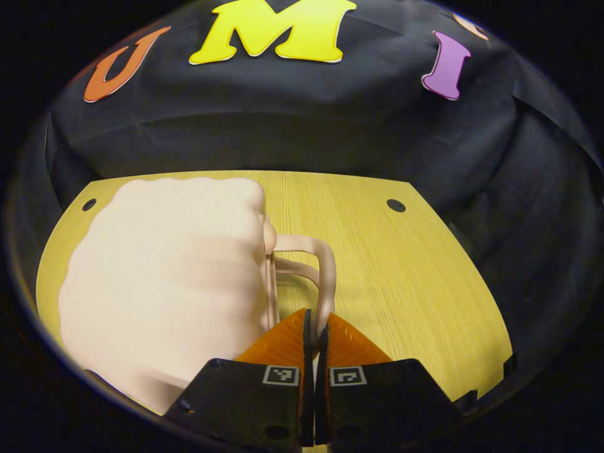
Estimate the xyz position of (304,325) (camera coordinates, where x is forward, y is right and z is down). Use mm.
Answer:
(119, 0, 74)

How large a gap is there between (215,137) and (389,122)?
445 mm

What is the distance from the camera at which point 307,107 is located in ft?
1.273

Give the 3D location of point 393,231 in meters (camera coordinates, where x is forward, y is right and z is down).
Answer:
(0.421, 0.206, 0.013)

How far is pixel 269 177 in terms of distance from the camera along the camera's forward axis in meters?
0.508

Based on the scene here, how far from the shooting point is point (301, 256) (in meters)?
0.342

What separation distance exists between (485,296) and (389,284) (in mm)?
297

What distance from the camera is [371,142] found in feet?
1.569

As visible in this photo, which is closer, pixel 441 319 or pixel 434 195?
pixel 441 319

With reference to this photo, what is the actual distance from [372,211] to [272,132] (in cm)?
32.8

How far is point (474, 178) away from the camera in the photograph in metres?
0.493

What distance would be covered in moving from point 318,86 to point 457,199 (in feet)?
2.068

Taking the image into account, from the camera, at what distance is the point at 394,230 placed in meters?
0.425

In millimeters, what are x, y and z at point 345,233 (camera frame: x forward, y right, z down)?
(402, 89, 15)

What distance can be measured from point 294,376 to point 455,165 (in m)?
0.741

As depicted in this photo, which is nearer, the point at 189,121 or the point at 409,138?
the point at 189,121

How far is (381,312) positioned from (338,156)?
44.0 centimetres

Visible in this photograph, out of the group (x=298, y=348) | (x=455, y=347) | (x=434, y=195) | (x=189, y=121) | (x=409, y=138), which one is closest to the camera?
(x=298, y=348)

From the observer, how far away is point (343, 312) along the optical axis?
0.275 metres

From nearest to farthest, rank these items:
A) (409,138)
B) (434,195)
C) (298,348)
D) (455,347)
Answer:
(298,348) < (455,347) < (409,138) < (434,195)

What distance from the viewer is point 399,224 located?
1.450 ft

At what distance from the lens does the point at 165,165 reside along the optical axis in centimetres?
44.5

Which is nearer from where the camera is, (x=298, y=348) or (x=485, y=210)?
(x=298, y=348)
